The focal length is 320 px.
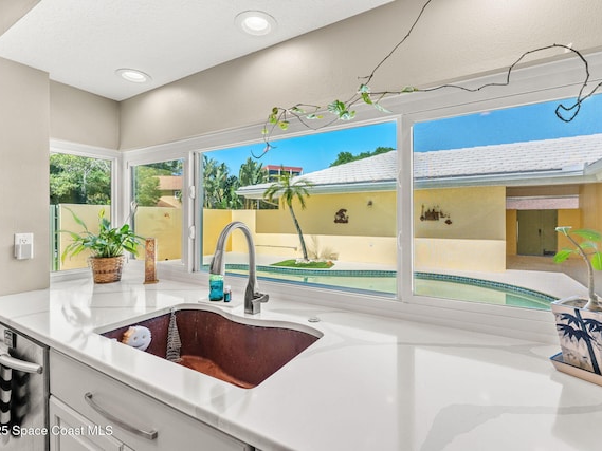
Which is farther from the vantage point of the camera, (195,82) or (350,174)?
(195,82)

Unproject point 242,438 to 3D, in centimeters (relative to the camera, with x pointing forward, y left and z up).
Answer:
(65, 12, -44)

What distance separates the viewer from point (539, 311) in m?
1.09

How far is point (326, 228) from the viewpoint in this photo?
1649 mm

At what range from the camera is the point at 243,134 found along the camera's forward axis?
5.89ft

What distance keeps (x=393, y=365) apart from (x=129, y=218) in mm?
2255

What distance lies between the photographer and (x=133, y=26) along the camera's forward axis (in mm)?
1458

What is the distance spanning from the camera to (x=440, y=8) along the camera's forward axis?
1.16 metres

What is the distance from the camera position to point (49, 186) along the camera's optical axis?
6.23 feet

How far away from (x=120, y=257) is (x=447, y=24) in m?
2.15

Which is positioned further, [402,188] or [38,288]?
[38,288]

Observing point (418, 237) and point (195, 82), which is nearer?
point (418, 237)

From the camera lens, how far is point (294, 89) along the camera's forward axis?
151 centimetres

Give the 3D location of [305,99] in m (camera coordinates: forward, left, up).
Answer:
(1.48, -0.02, 0.59)

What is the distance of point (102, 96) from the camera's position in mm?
2264

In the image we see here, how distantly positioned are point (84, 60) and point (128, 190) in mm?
955

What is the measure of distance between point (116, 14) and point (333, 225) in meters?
1.34

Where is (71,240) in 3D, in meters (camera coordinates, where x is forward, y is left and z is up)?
(2.20, 1.57, -0.10)

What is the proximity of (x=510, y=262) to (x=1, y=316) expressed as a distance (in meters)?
2.10

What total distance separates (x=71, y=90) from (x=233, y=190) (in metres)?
1.30

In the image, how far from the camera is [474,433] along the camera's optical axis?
0.62 m

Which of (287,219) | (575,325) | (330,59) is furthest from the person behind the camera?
(287,219)

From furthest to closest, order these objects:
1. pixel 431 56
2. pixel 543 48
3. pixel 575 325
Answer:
pixel 431 56 → pixel 543 48 → pixel 575 325
